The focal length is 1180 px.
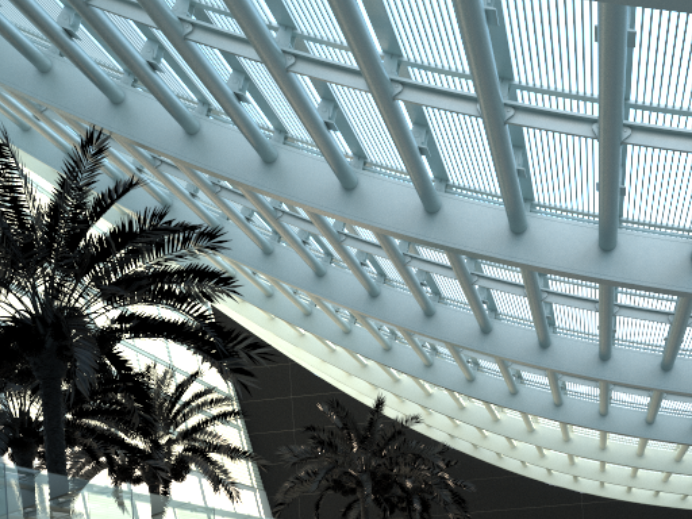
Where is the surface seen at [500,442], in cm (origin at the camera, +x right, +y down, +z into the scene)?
(480, 552, 3643)

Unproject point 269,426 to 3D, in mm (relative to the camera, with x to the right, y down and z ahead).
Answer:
(-2939, 6193, 45012)

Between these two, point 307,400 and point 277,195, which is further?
point 307,400

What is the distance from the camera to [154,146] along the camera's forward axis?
1403 cm

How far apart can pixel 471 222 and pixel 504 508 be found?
102 feet

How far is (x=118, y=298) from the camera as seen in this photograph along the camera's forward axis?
14.2 meters

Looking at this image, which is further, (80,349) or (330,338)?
(330,338)

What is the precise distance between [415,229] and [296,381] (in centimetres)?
3256

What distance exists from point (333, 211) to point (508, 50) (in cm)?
411

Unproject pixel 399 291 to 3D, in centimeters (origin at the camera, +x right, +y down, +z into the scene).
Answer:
(85, 50, 1935)

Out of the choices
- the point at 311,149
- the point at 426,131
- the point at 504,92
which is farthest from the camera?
the point at 311,149

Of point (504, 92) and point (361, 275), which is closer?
point (504, 92)

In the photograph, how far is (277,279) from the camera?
65.1 feet

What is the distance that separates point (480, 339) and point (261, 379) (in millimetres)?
27394

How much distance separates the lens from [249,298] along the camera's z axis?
26.4 meters

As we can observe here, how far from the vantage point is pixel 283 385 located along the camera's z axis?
45288 mm

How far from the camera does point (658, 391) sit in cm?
1826

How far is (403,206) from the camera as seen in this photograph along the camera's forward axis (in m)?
13.2

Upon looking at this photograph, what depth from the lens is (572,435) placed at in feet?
98.7

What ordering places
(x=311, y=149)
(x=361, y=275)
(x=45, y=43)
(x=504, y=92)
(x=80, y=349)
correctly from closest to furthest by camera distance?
(x=504, y=92), (x=80, y=349), (x=311, y=149), (x=45, y=43), (x=361, y=275)

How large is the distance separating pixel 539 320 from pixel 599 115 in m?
7.70

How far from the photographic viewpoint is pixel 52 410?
14.1m

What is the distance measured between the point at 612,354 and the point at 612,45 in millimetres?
10827
